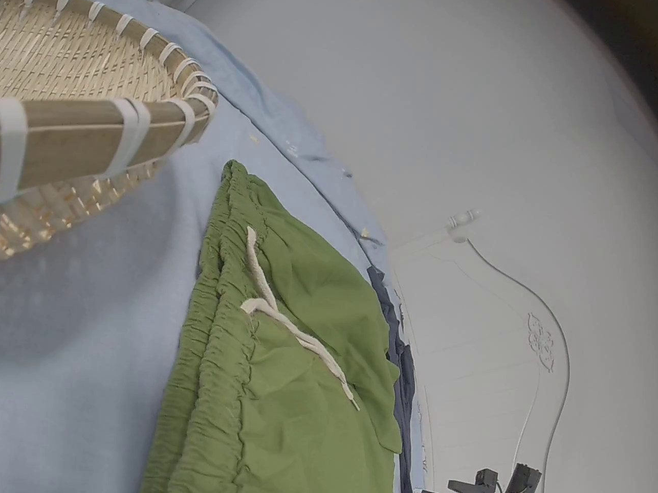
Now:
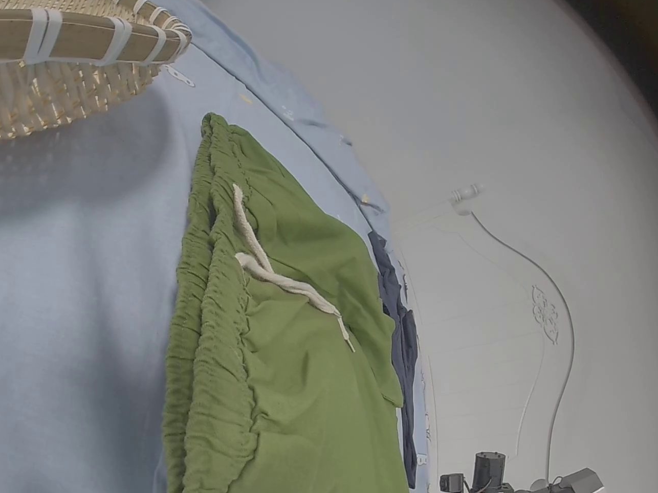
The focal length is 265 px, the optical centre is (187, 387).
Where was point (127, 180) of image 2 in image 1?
[133, 277]
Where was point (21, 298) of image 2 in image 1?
[28, 464]
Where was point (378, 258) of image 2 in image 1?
[378, 294]
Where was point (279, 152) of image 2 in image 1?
[286, 198]
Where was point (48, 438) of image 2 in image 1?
out of view
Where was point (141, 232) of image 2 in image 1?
[152, 348]
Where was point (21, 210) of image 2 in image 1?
[13, 345]
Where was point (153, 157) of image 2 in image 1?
[161, 238]
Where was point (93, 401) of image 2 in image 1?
out of view
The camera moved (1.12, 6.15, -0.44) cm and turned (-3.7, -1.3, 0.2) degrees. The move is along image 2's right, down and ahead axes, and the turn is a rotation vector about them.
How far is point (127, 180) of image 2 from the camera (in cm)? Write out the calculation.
Match in image 1: (133, 277)
Lens distortion: too large to triangulate
Depth ≈ 13.8 cm
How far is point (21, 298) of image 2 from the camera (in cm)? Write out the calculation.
Match in image 1: (28, 464)
Lens distortion: too large to triangulate
Depth ≈ 9.8 cm
